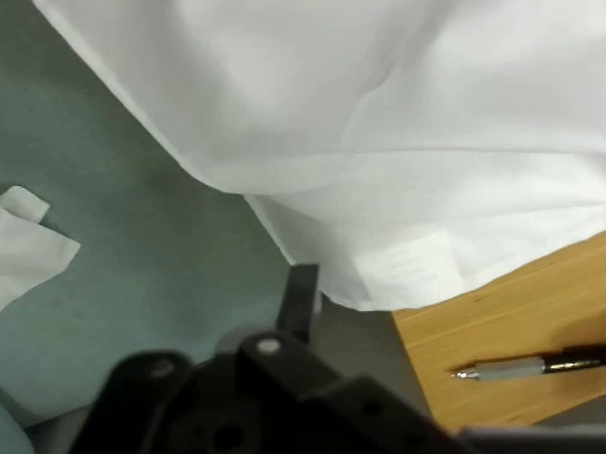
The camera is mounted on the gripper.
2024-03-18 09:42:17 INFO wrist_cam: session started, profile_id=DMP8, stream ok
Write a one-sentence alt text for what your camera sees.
A dark gripper reaches towards a large draped cloth, with a pen lying nearby at the lower right.

Which one is farther, camera-wise: pixel (424, 127) or pixel (112, 330)?
pixel (112, 330)

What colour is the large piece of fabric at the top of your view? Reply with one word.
White

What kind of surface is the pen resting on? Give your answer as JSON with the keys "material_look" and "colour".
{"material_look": "wood", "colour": "light brown"}

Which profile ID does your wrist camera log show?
The log shows the profile ID DMP8.

depth of pixel (60, 404)
75.3 cm

